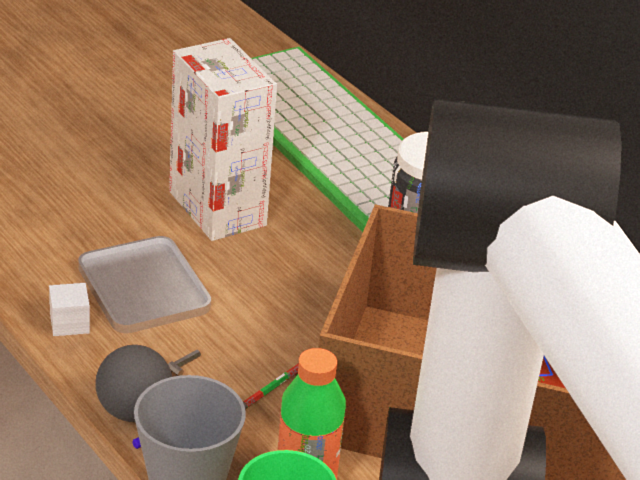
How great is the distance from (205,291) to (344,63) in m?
0.67

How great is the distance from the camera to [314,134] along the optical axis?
5.739 feet

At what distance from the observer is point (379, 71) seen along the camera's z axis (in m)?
2.05

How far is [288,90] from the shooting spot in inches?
71.54

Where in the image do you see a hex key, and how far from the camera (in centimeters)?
(183,361), 144.5 centimeters

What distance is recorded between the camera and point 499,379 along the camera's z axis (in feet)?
3.41

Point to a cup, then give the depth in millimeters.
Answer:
[189, 426], 1342 millimeters

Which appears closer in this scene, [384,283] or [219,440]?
[219,440]

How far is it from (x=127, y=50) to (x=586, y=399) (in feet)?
3.64

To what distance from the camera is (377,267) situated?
1.50 m

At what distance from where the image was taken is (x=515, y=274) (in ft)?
3.08

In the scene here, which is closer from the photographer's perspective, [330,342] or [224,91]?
[330,342]

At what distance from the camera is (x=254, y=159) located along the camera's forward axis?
5.154ft

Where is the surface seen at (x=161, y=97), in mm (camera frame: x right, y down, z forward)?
(-181, -163, 1815)

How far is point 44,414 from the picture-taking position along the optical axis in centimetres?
267.0

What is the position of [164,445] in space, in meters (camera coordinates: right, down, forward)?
(-0.123, 0.162, 1.254)

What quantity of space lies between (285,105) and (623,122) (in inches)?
14.77

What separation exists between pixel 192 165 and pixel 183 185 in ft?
0.13

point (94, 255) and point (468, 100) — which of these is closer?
point (94, 255)
